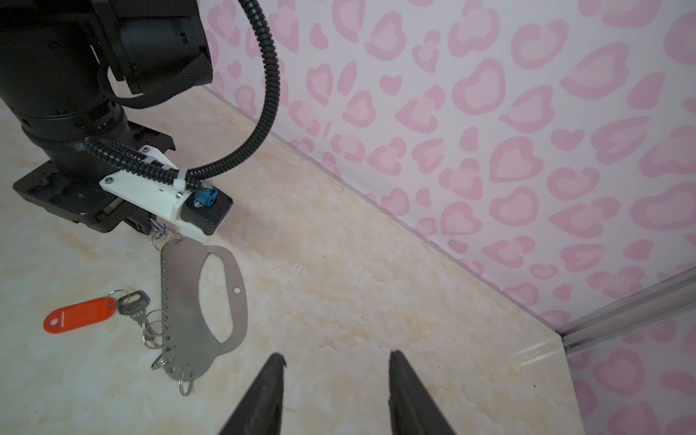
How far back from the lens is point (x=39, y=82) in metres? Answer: 0.148
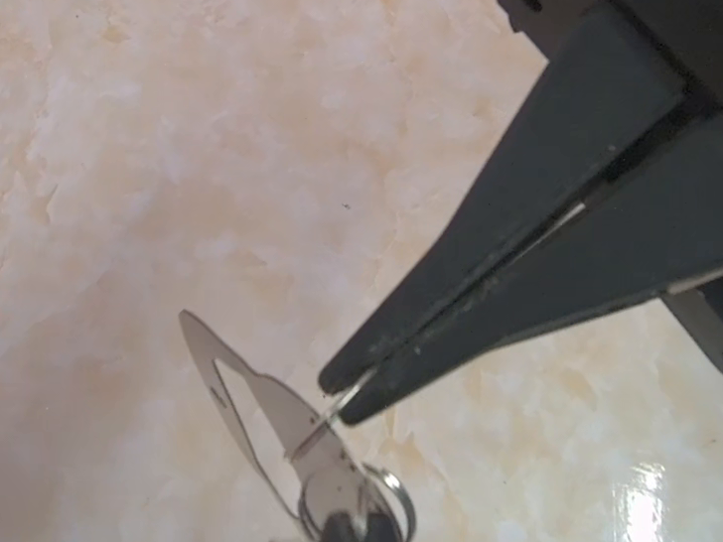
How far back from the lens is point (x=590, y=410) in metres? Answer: 0.363
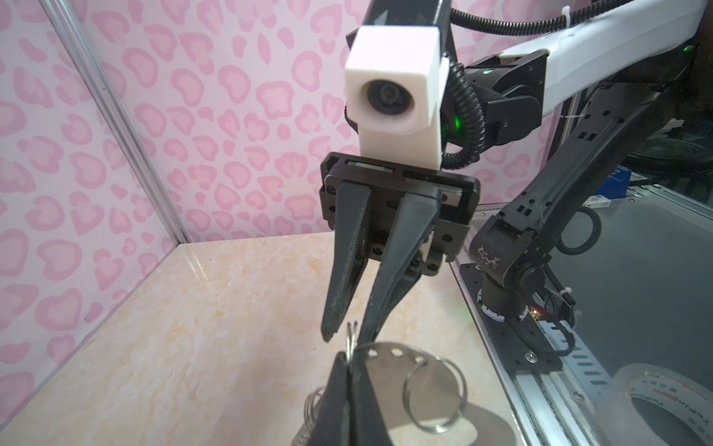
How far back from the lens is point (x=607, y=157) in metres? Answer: 0.277
